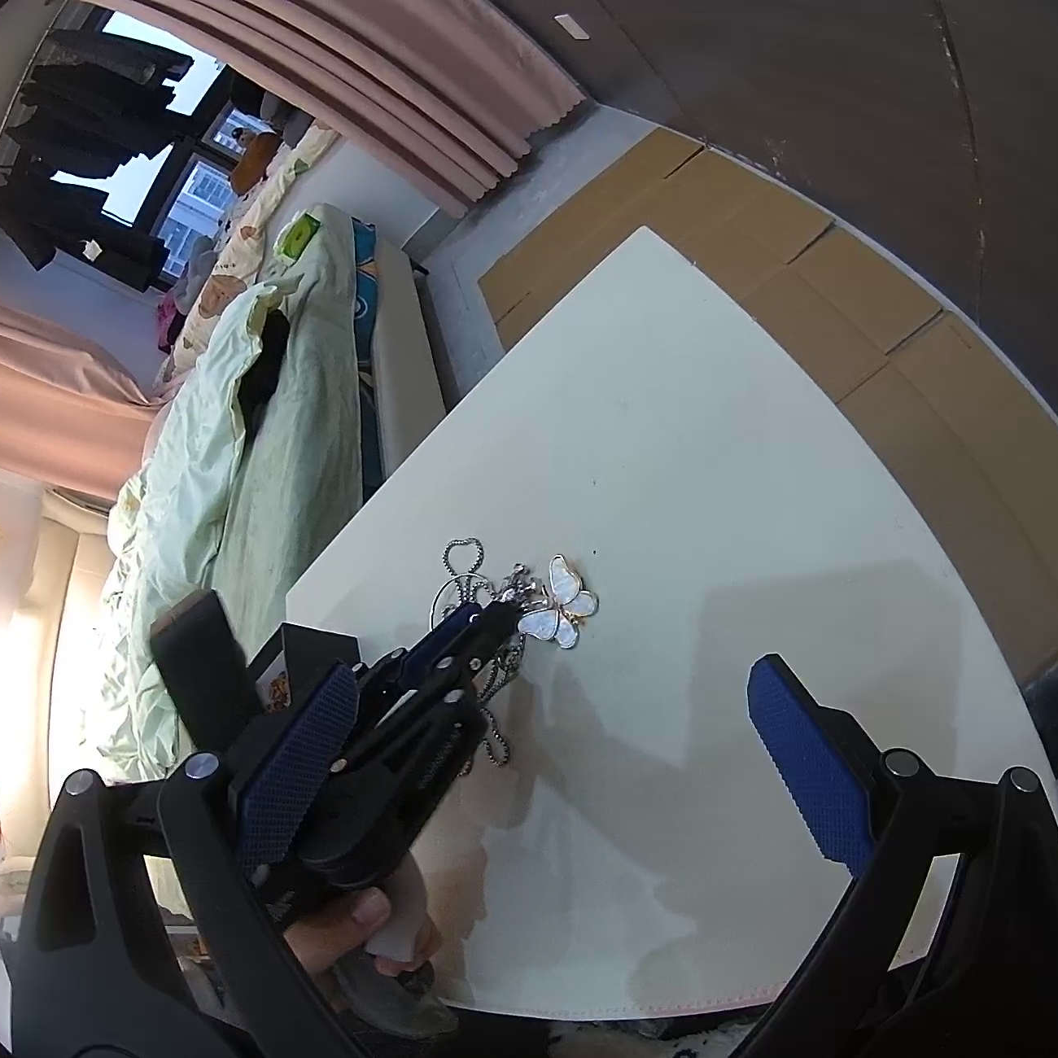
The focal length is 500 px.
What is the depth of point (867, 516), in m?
0.15
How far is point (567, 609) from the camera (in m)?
0.23
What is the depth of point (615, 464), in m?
0.23
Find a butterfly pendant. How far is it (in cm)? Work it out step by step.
Position in the image: (555, 618)
Endpoints: (544, 640), (579, 575)
Size in pixels = √((579 - 544)² + (640 - 575)²) = 74 px
Real size ≈ 3.5 cm
Depth = focal length · real size / size in pixels = 500 · 3.5 / 74 = 23.6 cm
